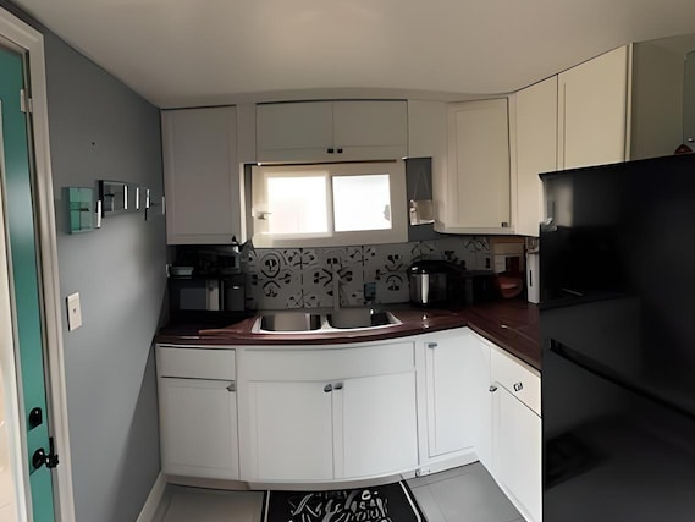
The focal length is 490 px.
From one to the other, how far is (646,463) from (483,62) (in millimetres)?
1628

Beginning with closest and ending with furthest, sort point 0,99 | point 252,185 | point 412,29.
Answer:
point 0,99
point 412,29
point 252,185

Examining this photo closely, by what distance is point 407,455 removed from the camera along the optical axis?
2.58 m

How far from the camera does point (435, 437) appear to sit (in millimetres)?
2621

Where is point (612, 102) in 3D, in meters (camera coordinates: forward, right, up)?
(1.94, 1.07, 0.64)

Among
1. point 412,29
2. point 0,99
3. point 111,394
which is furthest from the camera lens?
point 111,394

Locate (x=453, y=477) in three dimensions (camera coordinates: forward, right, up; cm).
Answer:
(266, 59, -120)

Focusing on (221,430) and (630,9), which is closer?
(630,9)

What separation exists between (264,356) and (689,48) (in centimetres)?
227

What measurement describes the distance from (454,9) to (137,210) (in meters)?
1.64

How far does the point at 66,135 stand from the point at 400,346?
5.69 ft

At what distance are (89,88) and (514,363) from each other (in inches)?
81.3

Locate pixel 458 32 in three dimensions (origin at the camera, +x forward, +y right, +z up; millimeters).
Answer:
(1684, 387, 793)

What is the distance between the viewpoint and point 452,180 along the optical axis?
2849 mm

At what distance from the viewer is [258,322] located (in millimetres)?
2771

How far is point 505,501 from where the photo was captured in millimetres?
2445

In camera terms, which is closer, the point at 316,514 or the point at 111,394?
the point at 111,394

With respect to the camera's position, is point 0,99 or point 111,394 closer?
point 0,99

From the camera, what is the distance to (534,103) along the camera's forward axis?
8.11 ft

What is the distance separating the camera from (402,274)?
3144mm

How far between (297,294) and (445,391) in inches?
42.9

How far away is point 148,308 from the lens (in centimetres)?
247

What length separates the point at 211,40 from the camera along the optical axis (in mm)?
1735
